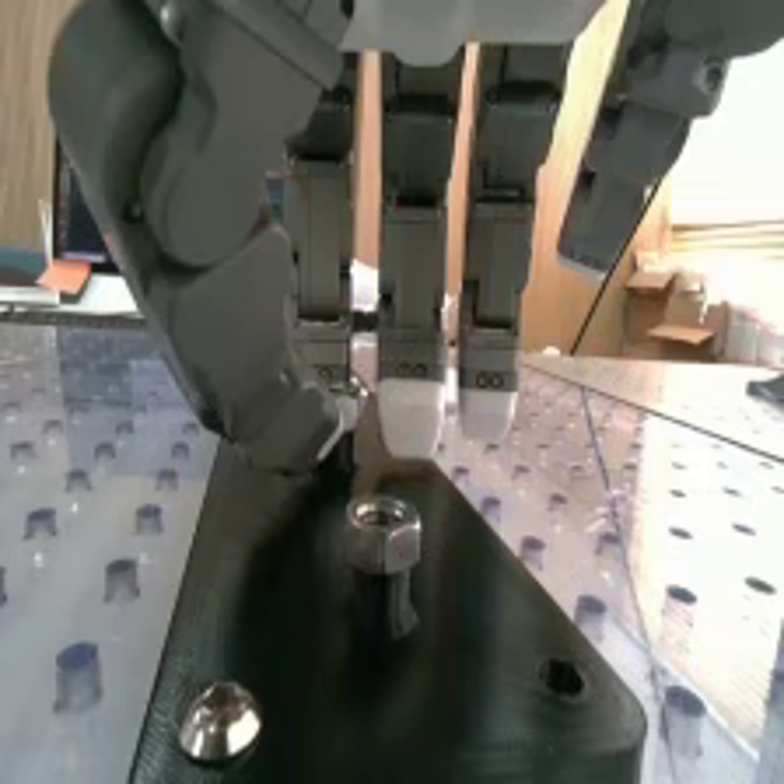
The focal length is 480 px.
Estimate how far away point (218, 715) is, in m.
0.059
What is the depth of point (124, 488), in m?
0.141
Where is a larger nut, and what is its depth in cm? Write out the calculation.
Pixel: (386, 533)
Opposite edges: (383, 498), (383, 575)
Apparent size = 575 - 498 = 77 px
Physical size: about 1.2 cm
Distance from the camera = focal length * physical size / apparent size = 480 * 1.2 / 77 = 7.5 cm
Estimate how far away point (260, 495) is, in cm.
12.3
